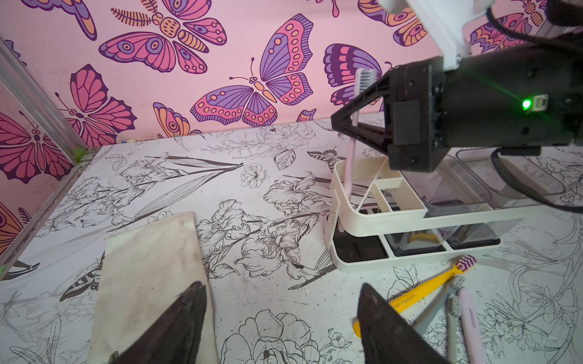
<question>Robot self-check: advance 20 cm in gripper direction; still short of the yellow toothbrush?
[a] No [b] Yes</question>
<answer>[a] No</answer>
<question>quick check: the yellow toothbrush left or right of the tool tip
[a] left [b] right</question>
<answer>[b] right</answer>
